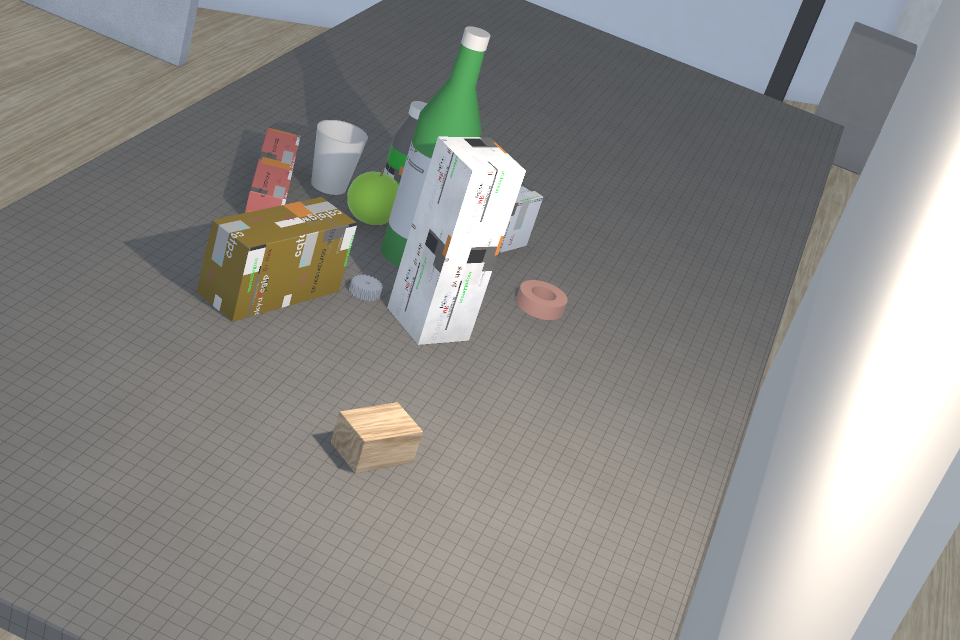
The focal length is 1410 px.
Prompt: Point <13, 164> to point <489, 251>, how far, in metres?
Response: Approx. 1.68 metres.

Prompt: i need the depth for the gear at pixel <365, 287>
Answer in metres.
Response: Approx. 1.63 metres.

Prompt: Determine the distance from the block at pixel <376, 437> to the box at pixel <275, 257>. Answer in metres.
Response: Approx. 0.27 metres.

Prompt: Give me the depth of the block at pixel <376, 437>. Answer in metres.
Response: Approx. 1.34 metres.

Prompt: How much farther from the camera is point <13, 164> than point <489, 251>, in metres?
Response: Approx. 1.34 metres.

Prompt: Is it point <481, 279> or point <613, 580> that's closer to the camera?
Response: Point <613, 580>.

